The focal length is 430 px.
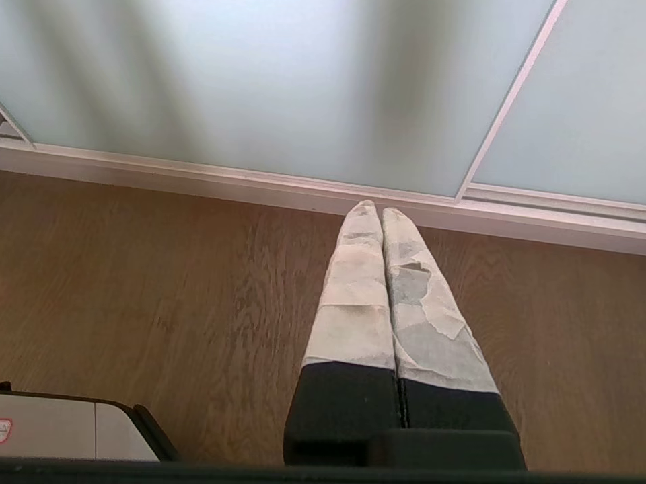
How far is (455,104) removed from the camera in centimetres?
61.2

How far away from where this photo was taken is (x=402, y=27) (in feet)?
1.705

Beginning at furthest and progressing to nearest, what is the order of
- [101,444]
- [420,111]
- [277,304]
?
[277,304]
[420,111]
[101,444]

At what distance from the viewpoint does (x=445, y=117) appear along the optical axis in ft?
2.084

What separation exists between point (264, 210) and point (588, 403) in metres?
0.697

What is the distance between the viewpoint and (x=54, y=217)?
2.820 ft

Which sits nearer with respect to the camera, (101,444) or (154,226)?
(101,444)

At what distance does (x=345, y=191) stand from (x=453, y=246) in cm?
25.3

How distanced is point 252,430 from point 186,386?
0.435 feet

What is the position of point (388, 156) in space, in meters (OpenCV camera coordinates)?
(0.112, -0.144, 0.733)

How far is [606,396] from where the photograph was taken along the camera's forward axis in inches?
29.22

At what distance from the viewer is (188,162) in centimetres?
82.7

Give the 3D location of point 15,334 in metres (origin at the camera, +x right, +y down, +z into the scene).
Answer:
(-0.524, 0.158, 0.750)

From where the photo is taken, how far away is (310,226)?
876mm

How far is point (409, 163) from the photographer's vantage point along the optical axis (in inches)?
29.14

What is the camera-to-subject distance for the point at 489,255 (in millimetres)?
872

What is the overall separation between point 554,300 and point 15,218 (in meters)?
1.063

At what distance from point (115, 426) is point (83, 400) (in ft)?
0.163

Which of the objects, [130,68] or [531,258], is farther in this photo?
[531,258]

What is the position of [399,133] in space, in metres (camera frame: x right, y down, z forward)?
(0.121, -0.171, 0.680)

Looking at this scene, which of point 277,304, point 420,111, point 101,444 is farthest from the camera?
point 277,304

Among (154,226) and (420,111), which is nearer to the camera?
(420,111)

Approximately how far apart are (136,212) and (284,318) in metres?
0.370
